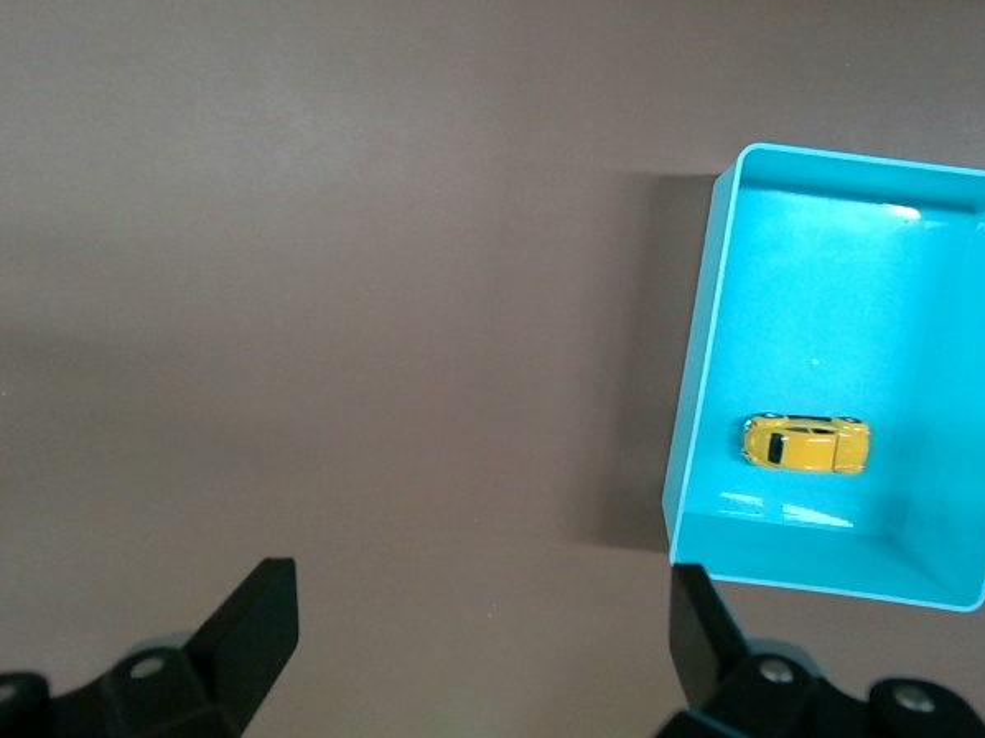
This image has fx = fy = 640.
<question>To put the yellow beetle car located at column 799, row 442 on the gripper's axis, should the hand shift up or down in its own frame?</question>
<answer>Down.</answer>
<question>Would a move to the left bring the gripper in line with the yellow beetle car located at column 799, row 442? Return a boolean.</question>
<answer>False</answer>
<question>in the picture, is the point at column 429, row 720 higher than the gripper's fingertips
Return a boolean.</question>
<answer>False.</answer>
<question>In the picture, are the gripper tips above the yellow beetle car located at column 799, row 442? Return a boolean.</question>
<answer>False.</answer>
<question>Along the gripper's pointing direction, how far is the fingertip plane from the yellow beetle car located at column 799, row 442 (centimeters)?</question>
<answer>~35.6 cm.</answer>
